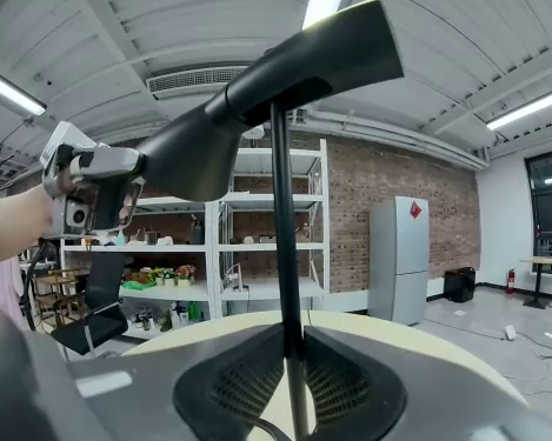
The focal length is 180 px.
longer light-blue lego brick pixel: not in view
stem pixel: (x=283, y=238)
measured distance the spot at (x=326, y=189) to the spot at (x=380, y=134): 1.41 m
depth at the spot at (x=437, y=338): 0.36 m
